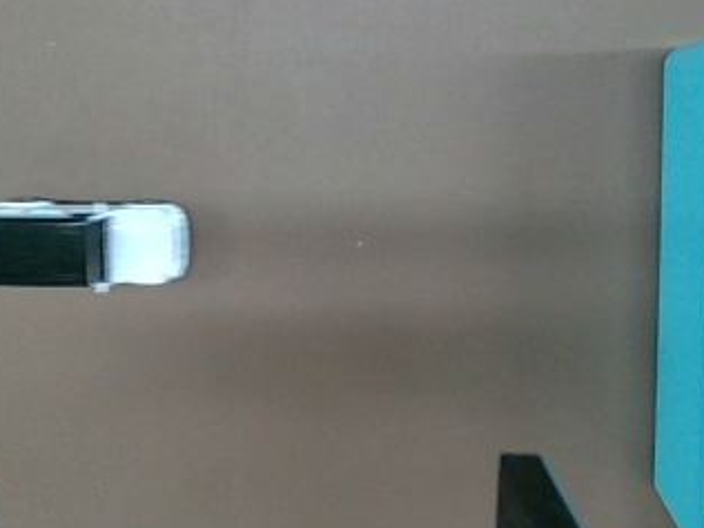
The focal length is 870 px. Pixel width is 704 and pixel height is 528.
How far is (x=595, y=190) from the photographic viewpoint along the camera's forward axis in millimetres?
568

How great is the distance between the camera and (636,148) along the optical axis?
56.3 centimetres

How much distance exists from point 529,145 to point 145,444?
0.324m

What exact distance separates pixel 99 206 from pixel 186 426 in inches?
6.35

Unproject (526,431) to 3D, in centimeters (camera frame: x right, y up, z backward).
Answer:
(11.7, -11.0, -60.1)

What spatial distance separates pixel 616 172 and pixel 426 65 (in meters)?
0.142

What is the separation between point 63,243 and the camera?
0.491 m

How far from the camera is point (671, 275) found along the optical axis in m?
0.559

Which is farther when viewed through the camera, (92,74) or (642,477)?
(642,477)

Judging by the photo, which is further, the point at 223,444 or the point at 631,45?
the point at 223,444

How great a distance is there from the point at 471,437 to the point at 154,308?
22.9cm

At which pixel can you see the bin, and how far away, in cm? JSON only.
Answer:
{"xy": [687, 295], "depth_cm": 52.7}

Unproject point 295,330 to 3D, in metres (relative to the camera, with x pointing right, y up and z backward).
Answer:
(-0.038, -0.043, -0.581)

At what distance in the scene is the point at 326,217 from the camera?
1.854ft

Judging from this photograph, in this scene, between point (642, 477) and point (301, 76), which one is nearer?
point (301, 76)

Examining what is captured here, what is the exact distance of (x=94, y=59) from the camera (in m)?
0.538

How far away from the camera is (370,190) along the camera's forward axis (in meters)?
0.562

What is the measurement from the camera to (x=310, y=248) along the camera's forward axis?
56.9cm
